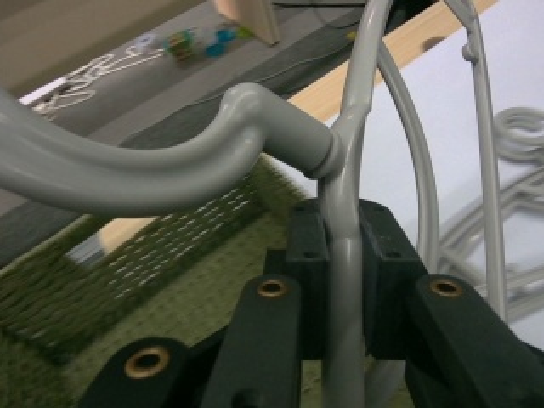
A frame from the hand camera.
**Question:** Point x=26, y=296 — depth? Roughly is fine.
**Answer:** It's 0.32 m away.

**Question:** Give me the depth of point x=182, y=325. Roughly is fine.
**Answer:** Looks like 0.35 m.

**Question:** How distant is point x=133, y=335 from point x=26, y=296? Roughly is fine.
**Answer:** My estimate is 0.09 m.

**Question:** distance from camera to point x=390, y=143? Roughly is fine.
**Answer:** I'd estimate 0.42 m.

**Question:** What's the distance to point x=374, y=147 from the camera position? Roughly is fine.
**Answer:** About 0.42 m.

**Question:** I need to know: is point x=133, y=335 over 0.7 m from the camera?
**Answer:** no

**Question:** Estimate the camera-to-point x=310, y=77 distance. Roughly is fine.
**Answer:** Close to 1.49 m.

